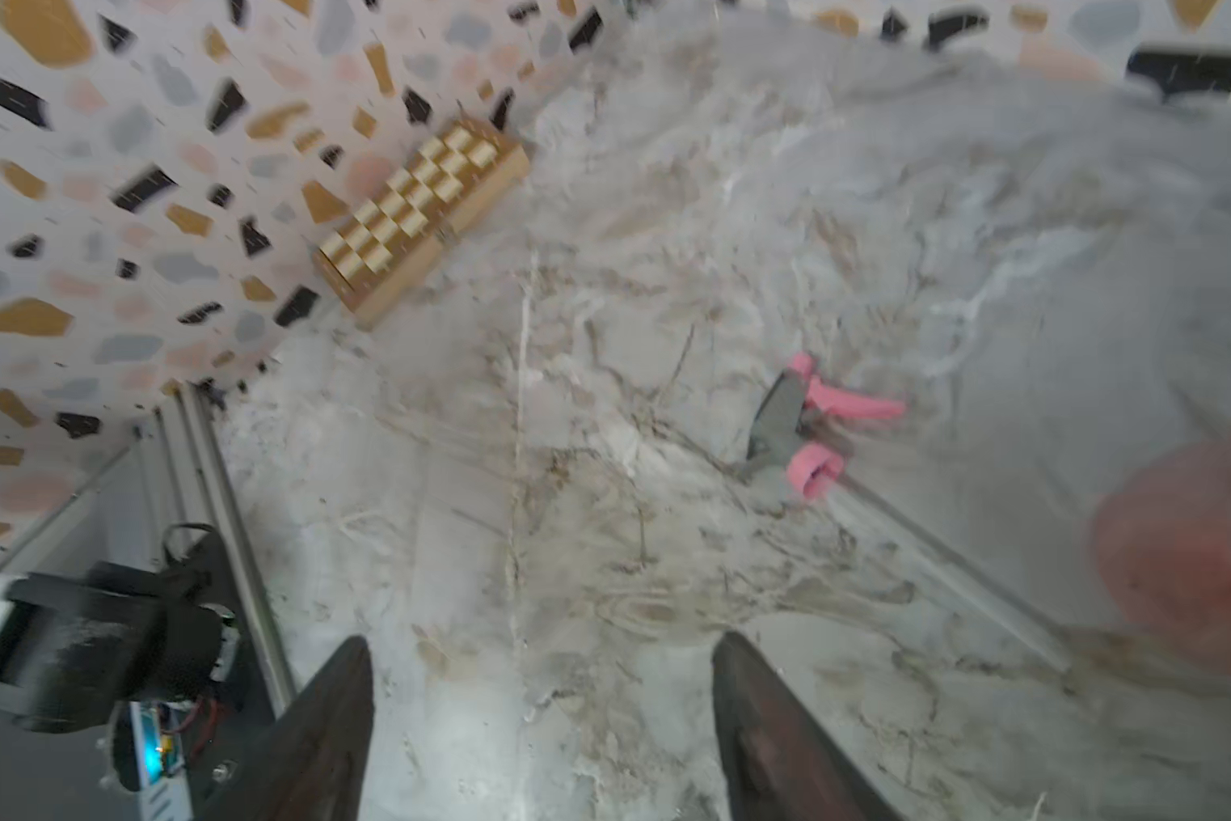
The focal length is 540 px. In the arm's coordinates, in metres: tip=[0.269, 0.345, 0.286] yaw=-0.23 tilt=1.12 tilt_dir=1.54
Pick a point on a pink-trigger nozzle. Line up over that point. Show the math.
Pink-trigger nozzle: pixel (807, 429)
Spot straight below the gripper: (724, 737)
Offset right in the picture ≈ 0.082 m
Offset up in the picture ≈ 0.156 m
Picture right, in the arm's axes = (cos(yaw), sin(yaw)) = (cos(-0.23), sin(-0.23)) = (0.974, -0.228)
Picture up, in the arm's axes = (-sin(yaw), cos(yaw)) = (0.228, 0.974)
Move = offset right * picture right + offset up * picture up = 0.082 * (0.974, -0.228) + 0.156 * (0.228, 0.974) = (0.115, 0.133) m
Goal = tip + move = (0.269, 0.345) + (0.115, 0.133) = (0.384, 0.478) m
Distance to move = sqrt(0.115^2 + 0.133^2) = 0.176 m
Lined up before the move (within 0.02 m)? 0.176 >= 0.02, so no
